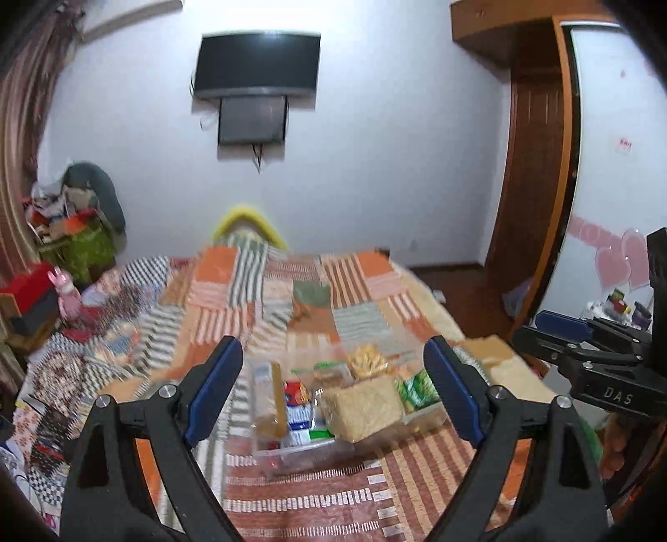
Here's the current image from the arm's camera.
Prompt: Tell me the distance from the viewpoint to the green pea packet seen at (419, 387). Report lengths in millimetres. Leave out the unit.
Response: 281

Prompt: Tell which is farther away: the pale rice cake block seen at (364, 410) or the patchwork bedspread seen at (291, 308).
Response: patchwork bedspread

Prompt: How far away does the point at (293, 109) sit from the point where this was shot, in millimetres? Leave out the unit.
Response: 1327

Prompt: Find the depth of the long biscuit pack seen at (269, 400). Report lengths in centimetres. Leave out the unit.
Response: 24.5

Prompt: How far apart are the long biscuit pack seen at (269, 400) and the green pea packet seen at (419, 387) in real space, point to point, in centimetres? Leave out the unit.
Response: 17.9

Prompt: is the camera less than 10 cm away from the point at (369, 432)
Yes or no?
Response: No.

